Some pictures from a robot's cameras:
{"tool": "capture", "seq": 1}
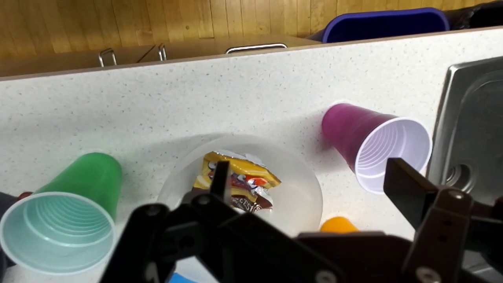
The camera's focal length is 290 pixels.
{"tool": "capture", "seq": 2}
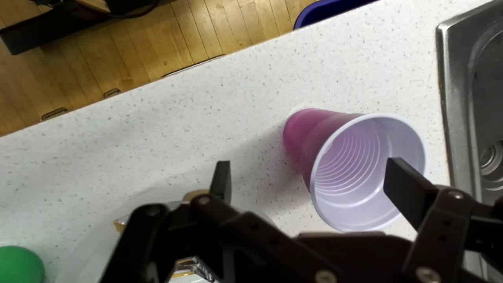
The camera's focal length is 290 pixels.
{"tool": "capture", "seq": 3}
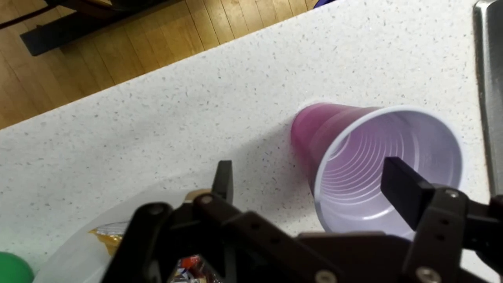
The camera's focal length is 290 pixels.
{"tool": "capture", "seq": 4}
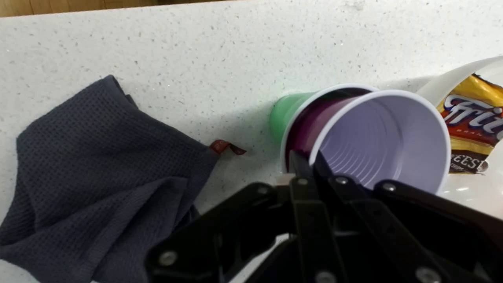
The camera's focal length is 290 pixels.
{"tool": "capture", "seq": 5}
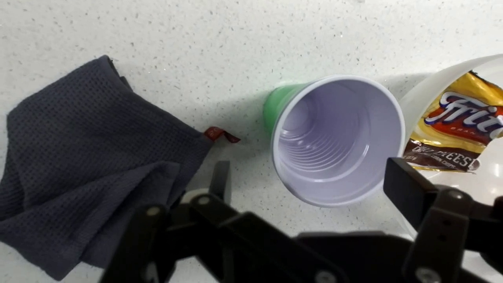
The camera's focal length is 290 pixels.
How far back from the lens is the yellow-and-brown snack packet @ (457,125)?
29.5 cm.
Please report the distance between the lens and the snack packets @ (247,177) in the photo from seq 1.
32.4 cm or so.
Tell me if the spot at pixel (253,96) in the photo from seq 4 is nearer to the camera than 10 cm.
no
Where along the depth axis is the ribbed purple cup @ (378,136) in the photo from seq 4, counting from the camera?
I'd estimate 21.2 cm.
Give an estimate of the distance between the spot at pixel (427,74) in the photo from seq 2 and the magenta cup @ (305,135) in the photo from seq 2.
Just about 19.5 cm.
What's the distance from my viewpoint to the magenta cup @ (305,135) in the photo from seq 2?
The camera is 24.2 cm from the magenta cup @ (305,135) in the photo from seq 2.
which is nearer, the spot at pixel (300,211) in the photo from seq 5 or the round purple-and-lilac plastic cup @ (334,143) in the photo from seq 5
Closer: the round purple-and-lilac plastic cup @ (334,143) in the photo from seq 5
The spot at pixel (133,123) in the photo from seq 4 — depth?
Around 25.7 cm.
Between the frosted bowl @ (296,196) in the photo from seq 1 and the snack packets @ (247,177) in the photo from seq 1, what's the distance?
8.9 cm or so.
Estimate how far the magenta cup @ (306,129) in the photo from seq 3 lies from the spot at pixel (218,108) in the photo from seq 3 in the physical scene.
Best guess: 8.4 cm.
